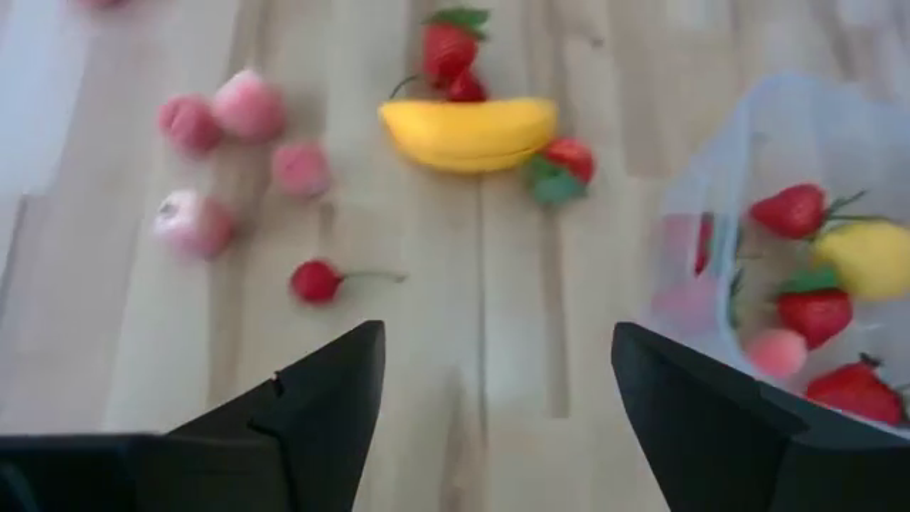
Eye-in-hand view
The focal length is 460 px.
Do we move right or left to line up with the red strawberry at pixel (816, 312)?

Easy: right.

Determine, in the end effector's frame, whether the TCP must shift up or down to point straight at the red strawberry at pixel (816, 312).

Move down.

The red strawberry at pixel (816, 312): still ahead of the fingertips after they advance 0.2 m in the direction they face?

nope

